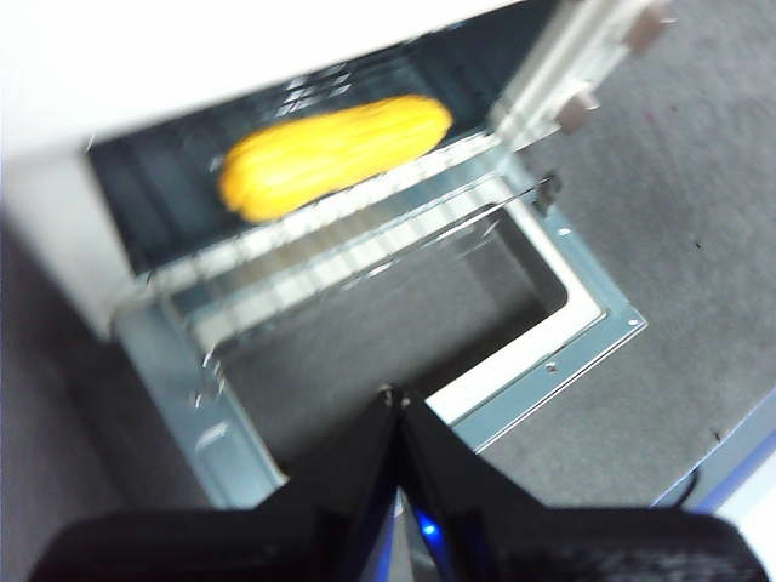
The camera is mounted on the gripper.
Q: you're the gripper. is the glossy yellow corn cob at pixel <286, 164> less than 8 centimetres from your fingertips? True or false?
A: false
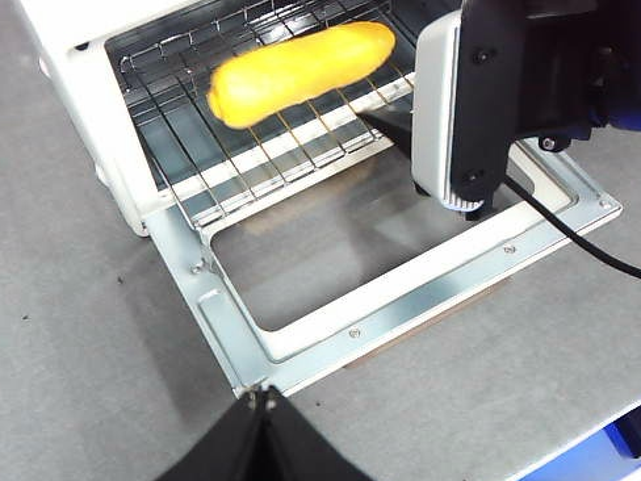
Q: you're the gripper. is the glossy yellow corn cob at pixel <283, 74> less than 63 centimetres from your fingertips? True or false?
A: true
